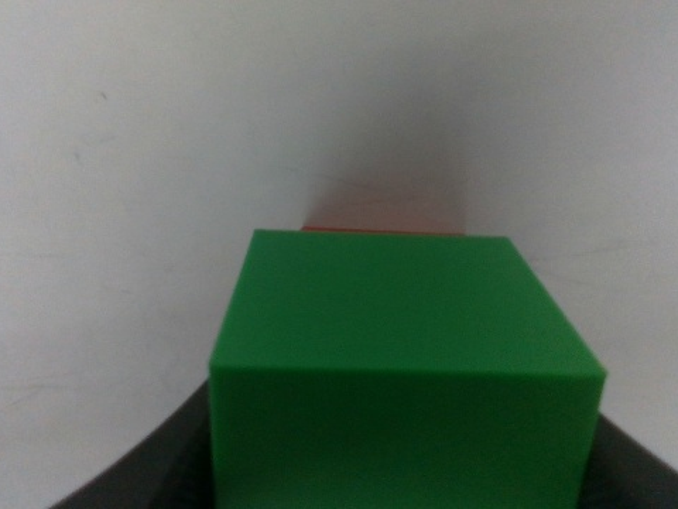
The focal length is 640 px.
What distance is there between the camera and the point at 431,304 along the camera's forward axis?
10.7cm

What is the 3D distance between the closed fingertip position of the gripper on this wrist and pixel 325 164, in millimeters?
91

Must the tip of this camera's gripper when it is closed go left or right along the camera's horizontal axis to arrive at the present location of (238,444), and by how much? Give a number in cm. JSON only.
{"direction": "left", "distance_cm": 2.1}

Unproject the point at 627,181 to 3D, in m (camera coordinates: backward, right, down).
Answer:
(-0.187, 0.084, -0.021)

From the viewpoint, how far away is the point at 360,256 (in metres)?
0.129

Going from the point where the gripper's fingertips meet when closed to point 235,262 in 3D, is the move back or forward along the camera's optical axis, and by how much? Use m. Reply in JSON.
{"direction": "forward", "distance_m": 0.072}

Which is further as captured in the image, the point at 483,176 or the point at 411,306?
the point at 483,176

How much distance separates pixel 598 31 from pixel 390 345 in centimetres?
13.5

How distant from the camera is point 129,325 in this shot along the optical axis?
194 millimetres

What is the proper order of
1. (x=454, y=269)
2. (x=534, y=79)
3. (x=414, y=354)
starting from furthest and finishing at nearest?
(x=534, y=79) → (x=454, y=269) → (x=414, y=354)

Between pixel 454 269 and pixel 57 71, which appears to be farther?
pixel 57 71

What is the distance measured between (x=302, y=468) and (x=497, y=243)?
80 mm

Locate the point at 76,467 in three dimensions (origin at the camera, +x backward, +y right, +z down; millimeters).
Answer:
(-199, -82, 66)

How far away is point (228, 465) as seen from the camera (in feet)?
0.300

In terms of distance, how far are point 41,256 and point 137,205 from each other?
3.3 cm

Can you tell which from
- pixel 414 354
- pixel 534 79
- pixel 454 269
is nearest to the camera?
pixel 414 354

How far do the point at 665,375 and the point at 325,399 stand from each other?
14.6 centimetres

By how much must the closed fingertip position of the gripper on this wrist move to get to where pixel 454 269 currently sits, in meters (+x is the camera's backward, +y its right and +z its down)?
(-0.005, 0.016, -0.030)

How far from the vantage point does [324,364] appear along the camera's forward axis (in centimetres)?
8.8

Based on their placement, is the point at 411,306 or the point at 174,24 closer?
the point at 411,306

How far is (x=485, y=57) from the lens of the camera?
0.604ft

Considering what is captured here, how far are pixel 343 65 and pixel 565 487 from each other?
130 millimetres

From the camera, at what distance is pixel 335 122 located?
18.6cm

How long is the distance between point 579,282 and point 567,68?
0.062 metres

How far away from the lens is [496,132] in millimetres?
186

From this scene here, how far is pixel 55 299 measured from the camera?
19.4 centimetres

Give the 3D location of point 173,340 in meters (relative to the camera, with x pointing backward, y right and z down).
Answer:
(-0.194, -0.051, 0.026)
